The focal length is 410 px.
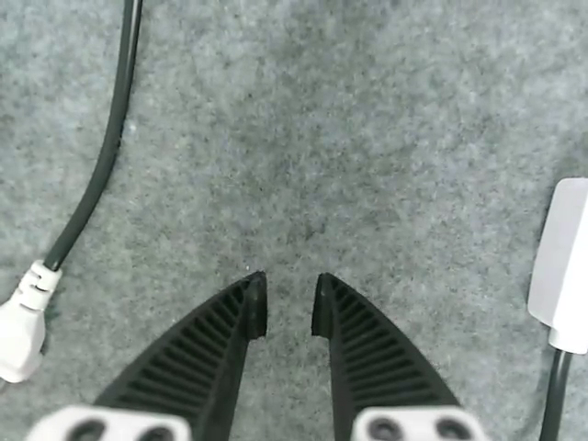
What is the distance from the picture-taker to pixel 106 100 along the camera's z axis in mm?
142

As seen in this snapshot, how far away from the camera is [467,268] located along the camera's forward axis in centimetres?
14.8

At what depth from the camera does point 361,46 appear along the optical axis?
5.61 inches

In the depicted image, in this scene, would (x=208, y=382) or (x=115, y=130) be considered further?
(x=115, y=130)

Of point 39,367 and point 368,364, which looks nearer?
point 368,364

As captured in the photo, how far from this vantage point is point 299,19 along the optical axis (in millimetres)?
141

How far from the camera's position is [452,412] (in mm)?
78

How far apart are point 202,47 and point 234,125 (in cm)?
2.8

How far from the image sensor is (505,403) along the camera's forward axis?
0.152 meters

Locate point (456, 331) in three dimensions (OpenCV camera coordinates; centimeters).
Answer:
(5.5, 4.0, 15.0)

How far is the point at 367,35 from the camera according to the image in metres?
0.142

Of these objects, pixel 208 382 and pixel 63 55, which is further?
pixel 63 55

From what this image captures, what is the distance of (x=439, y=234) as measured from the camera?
147 millimetres

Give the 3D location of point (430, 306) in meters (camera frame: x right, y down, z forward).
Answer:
(0.046, 0.031, 0.149)

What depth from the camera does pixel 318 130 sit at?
144mm

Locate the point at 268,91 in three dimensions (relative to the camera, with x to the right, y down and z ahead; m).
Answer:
(-0.012, -0.045, 0.143)

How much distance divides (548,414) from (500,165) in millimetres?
90

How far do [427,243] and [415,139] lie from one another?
3.7 cm

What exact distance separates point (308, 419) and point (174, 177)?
0.099 meters

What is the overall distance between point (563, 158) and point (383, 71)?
71mm

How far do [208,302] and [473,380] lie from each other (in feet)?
0.336
